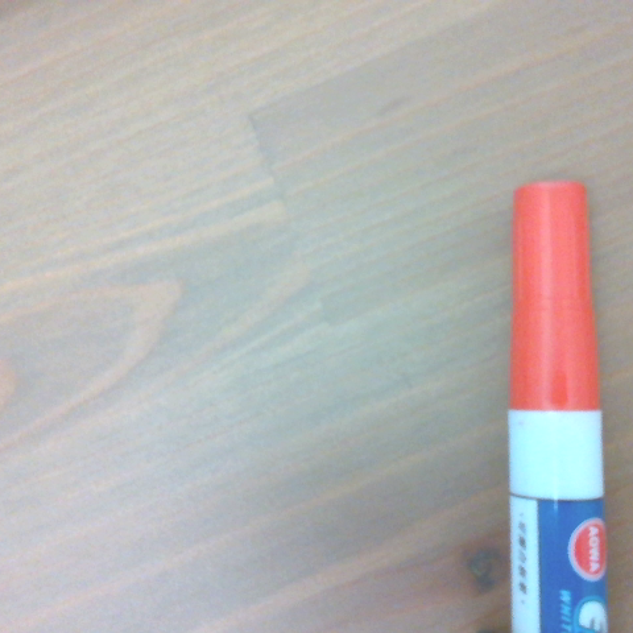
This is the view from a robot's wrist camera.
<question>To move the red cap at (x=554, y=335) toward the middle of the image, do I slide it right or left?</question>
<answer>left</answer>
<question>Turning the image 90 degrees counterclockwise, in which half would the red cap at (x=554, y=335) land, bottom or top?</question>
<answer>top</answer>
